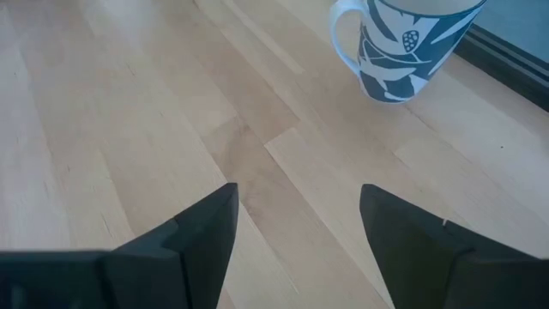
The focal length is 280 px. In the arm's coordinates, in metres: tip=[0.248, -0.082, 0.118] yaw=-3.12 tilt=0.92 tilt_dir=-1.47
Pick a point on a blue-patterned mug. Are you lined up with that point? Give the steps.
Blue-patterned mug: at (413, 29)
Spot straight below the gripper: (305, 264)
Error right in the image ~ 0.087 m
Error up in the image ~ 0.142 m
Image right, in the arm's axes = (cos(yaw), sin(yaw)) = (cos(-3.12), sin(-3.12)) = (-1.000, -0.022)
Image up, in the arm's axes = (-sin(yaw), cos(yaw)) = (0.022, -1.000)
Move = error right * image right + error up * image up = 0.087 * (-1.000, -0.022) + 0.142 * (0.022, -1.000) = (-0.084, -0.144) m
New position = tip + move = (0.248, -0.082) + (-0.084, -0.144) = (0.164, -0.226) m
Length of the move = sqrt((-0.084)**2 + (-0.144)**2) = 0.167 m
Lined up (within 0.02 m)? 0.167 >= 0.02, so no
